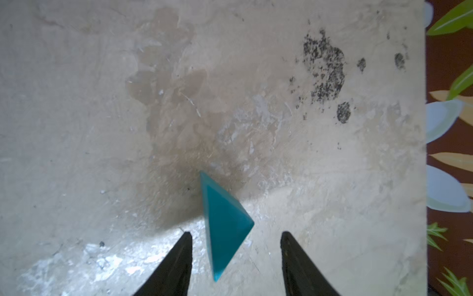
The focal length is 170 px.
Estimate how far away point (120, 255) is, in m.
0.106
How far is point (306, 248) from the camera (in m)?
0.158
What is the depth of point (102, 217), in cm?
10.2
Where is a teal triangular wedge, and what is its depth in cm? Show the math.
Position in the image: (229, 222)
Edge pixels: (205, 226), (253, 221)
Size in pixels = √((253 - 205)² + (226 - 221)²) = 48 px
Real size ≈ 2.8 cm
Depth = focal length · real size / size in pixels = 170 · 2.8 / 48 = 9.9 cm
